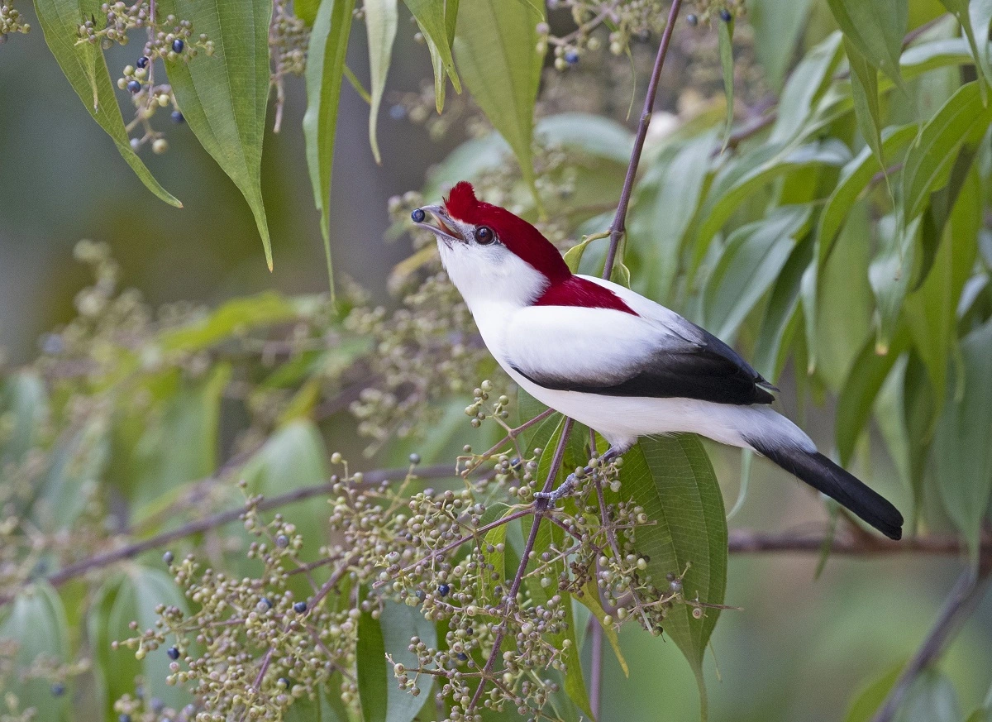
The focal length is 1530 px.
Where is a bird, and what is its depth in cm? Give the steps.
Location: (617, 351)
Edges: (415, 224), (899, 529)
Size in the image = √((899 - 415)² + (529 - 224)²) = 572 px
True size ≈ 14.5 cm
Distance = focal length × true size / size in the image = 1530 × 14.5 / 572 = 38.8 cm
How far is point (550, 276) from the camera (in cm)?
40.6
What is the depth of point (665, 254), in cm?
48.4
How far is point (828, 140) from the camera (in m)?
0.477
